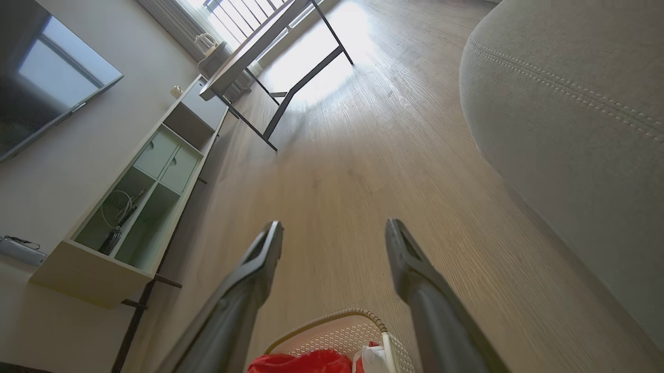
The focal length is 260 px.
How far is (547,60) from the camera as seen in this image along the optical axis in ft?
0.791

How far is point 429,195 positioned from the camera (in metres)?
0.654

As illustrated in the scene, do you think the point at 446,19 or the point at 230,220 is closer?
the point at 446,19

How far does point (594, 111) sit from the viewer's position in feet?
0.643

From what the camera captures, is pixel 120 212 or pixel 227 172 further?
pixel 227 172

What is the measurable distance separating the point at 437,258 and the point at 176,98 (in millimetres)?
2525

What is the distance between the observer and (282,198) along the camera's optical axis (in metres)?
1.113

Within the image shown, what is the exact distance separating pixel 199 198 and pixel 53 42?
1.377 m

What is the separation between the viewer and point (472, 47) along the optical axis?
34.4 centimetres

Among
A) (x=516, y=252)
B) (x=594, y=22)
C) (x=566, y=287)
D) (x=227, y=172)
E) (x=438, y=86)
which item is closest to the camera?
(x=594, y=22)

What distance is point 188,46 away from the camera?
2.885 meters

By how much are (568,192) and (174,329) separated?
1.354 meters

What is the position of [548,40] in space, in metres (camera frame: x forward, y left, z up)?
(0.245, -0.215, 0.144)

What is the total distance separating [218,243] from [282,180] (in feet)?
1.503

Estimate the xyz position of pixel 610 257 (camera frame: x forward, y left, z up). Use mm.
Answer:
(237, -272, -70)

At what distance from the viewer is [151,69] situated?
7.525 feet

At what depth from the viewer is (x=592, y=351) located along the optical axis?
0.332 metres

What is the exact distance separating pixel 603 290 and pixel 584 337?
75 millimetres

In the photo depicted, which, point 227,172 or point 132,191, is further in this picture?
point 227,172

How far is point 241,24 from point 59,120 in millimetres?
2252

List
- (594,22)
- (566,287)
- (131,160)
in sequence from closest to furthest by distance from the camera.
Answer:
1. (594,22)
2. (566,287)
3. (131,160)

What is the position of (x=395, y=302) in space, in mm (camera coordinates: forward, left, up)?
(549, -136, -254)

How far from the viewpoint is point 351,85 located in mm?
1336
